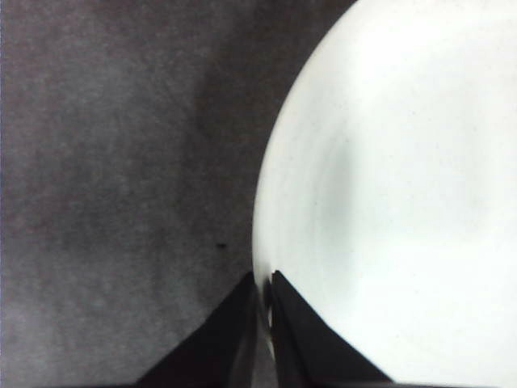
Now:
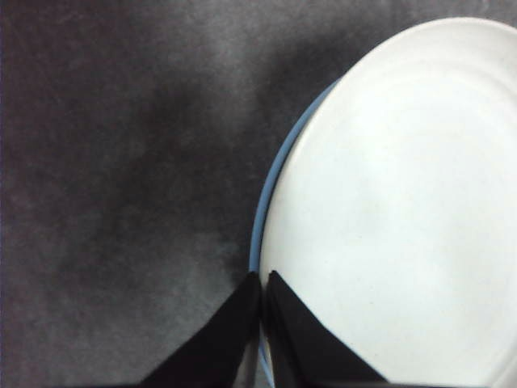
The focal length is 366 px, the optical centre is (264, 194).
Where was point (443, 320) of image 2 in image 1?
out of view
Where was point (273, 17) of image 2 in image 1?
out of view
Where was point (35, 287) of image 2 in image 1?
out of view
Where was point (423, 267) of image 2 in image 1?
out of view
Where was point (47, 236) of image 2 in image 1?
out of view
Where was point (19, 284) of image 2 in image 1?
out of view
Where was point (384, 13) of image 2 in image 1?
out of view
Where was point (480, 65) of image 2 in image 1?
out of view
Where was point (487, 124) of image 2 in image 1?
out of view
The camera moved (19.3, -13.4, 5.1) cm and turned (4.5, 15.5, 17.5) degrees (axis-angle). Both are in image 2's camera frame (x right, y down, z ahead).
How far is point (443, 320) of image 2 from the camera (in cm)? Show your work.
Same point in image 1: out of view, so can't triangulate
Depth by eye ≈ 17.4 cm
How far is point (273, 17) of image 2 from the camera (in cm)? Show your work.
Same point in image 1: out of view, so can't triangulate
Depth by eye ≈ 17.7 cm
